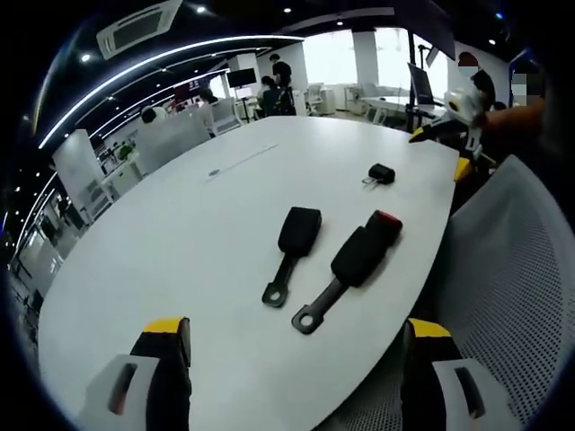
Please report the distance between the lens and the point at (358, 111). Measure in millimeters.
3362 mm
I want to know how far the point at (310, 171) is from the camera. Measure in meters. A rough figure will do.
0.45 m
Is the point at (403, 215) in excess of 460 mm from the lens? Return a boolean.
false
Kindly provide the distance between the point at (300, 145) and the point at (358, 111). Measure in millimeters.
3809 mm
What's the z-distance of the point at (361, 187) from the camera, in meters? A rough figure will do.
0.37 m
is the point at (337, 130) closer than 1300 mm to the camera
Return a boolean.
true
